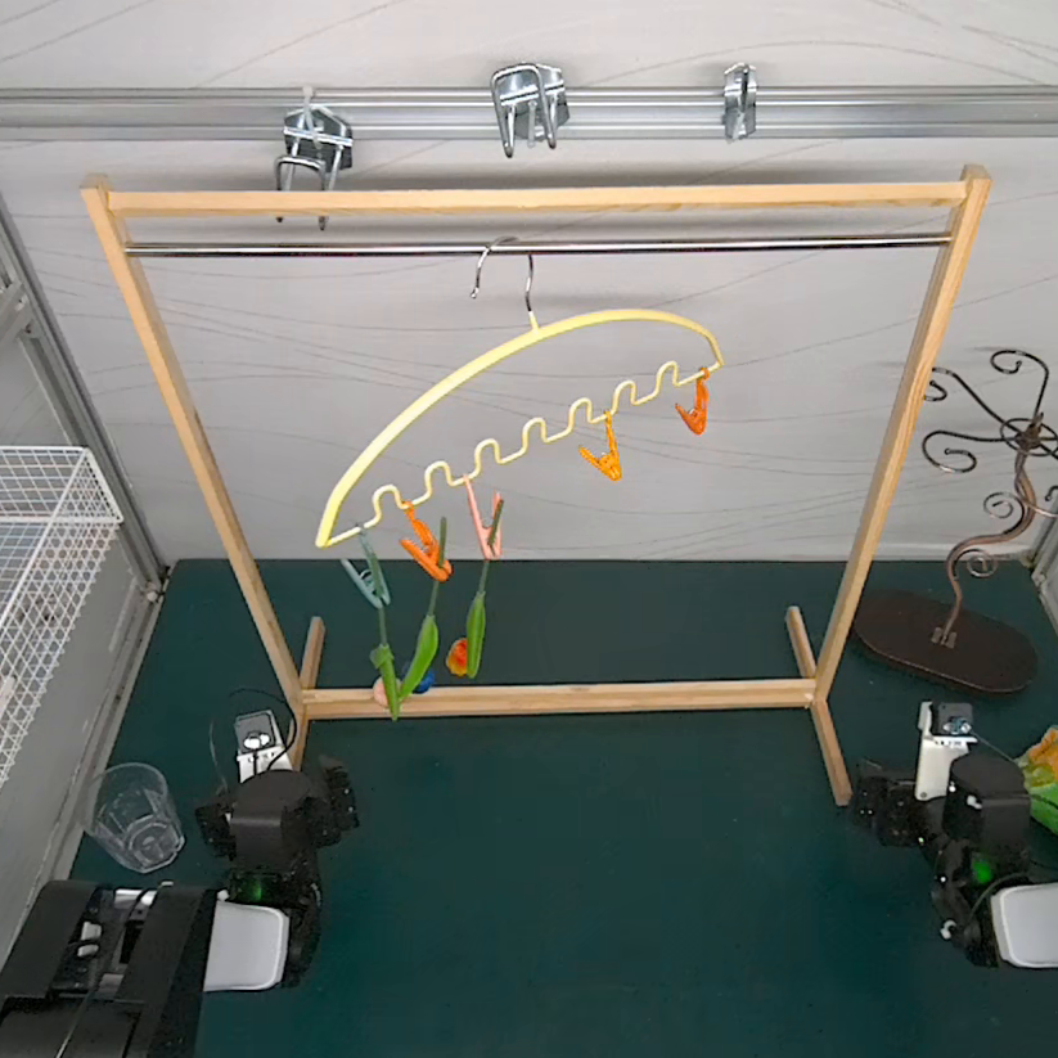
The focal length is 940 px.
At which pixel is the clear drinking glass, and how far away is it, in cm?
(135, 819), 97.1 cm
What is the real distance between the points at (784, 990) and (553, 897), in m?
0.234
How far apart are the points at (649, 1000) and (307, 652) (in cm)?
56.1
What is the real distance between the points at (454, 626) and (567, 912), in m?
0.405
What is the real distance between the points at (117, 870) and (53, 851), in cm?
12.9
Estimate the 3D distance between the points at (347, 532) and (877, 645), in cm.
67.9
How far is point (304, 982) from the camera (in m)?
0.741
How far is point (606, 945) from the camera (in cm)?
90.4
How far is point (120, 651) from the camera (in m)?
1.210
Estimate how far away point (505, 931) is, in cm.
91.1
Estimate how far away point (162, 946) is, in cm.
49.5
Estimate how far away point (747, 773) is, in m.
1.035
